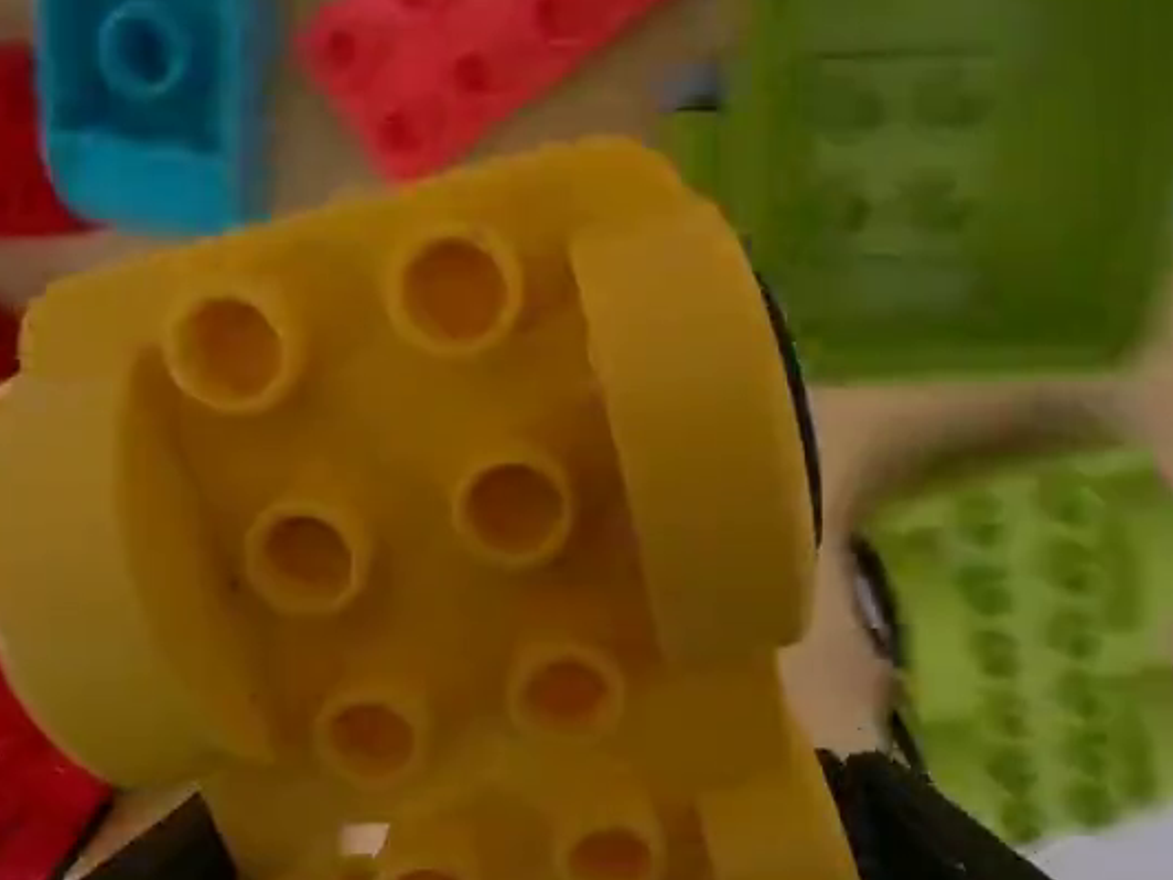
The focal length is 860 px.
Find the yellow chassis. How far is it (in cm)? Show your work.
Position in the image: (426, 426)
Edges: (45, 731), (815, 556)
Span in the image = sqrt((815 - 45)^2 + (731 - 556)^2) = 790 px
Actual span ≈ 5.7 cm
Depth = focal length * actual span / span in the image = 860 * 5.7 / 790 = 6.2 cm
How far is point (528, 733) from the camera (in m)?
0.068
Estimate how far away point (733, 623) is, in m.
0.064
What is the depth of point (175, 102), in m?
0.149
